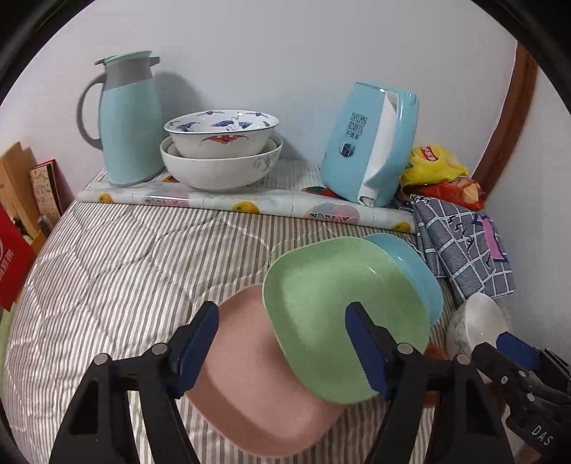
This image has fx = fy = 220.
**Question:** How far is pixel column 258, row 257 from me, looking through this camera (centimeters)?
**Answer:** 26.3 centimeters.

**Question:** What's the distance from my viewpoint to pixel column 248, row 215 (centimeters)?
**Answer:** 30.6 centimeters.

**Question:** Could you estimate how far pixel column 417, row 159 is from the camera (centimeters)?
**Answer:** 36.1 centimeters.

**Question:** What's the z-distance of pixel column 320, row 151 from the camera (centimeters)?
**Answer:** 43.0 centimeters.

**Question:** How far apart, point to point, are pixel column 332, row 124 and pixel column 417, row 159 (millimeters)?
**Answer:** 191 millimeters.

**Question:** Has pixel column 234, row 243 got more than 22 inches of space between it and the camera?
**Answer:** No.

